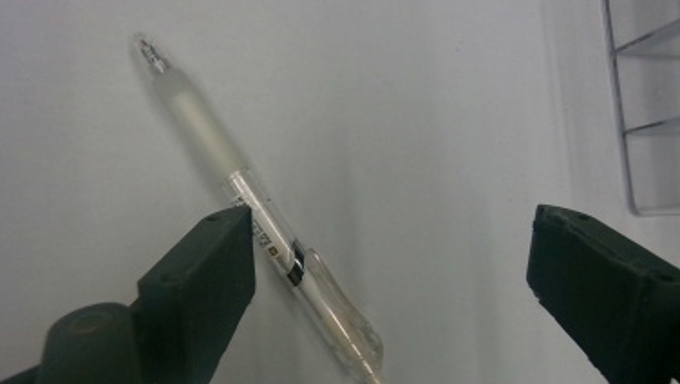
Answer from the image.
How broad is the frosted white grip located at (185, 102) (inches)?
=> About 0.4 inches
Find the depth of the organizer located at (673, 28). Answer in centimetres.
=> About 21.5 centimetres
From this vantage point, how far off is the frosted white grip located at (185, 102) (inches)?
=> About 5.1 inches
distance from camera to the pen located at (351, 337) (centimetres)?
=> About 14.0 centimetres
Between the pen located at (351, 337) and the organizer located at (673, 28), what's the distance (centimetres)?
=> About 24.1 centimetres
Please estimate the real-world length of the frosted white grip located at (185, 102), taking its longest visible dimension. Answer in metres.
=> About 0.039 metres
